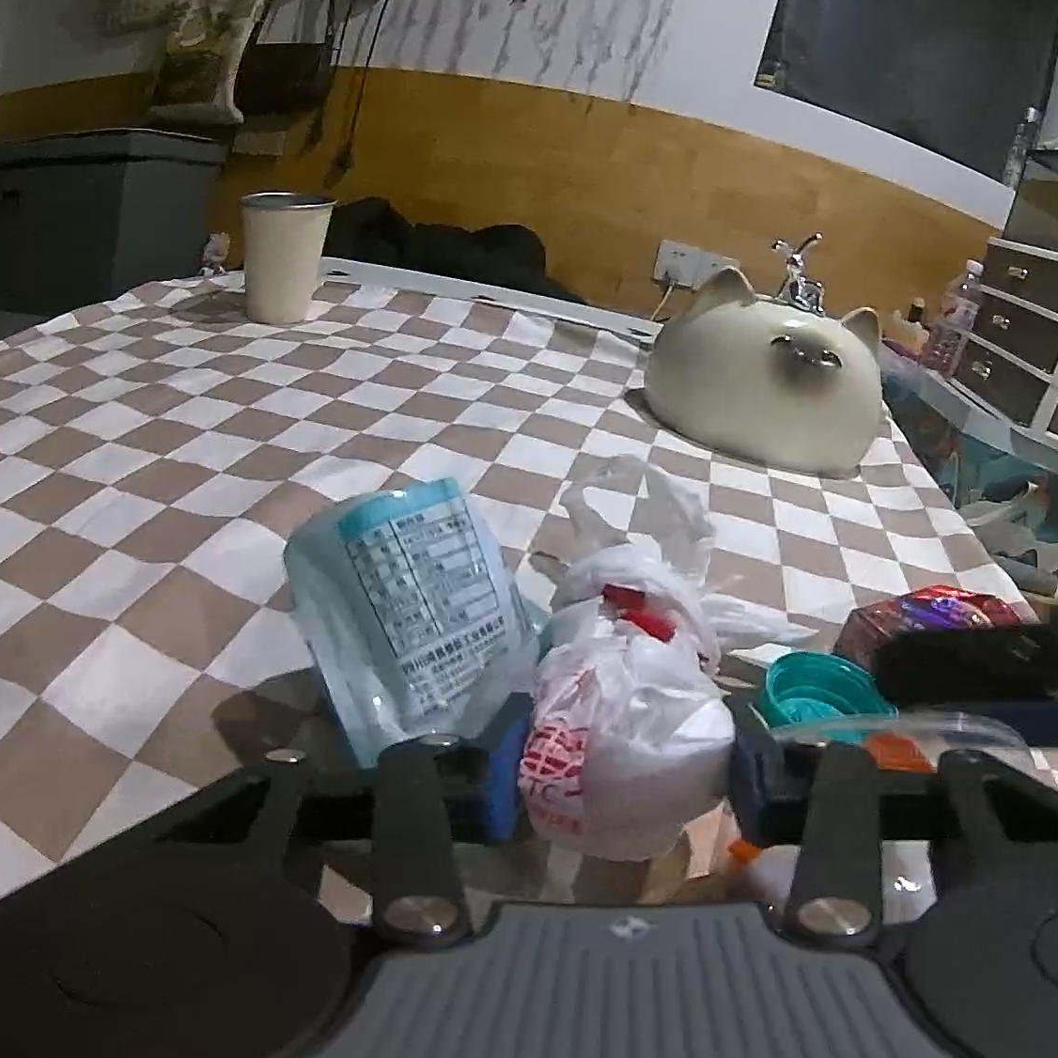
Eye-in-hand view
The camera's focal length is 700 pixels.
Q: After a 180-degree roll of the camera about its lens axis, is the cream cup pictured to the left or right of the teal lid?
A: right
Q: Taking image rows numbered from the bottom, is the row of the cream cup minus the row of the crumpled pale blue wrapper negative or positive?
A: positive
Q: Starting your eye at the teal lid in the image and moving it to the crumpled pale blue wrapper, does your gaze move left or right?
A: left
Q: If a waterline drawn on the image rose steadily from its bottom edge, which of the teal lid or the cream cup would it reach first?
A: the teal lid
